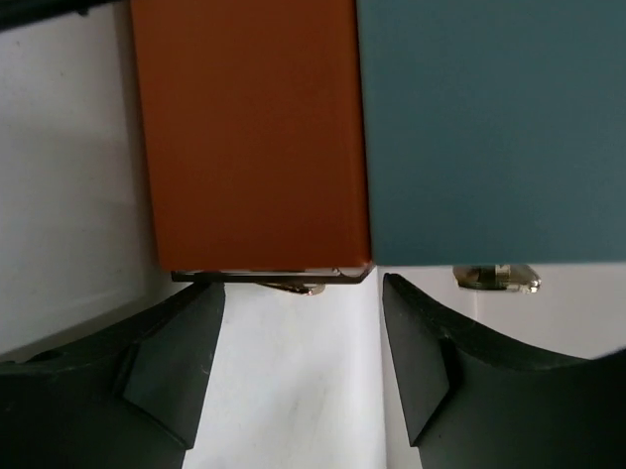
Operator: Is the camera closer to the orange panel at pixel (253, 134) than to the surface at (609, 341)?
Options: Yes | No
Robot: Yes
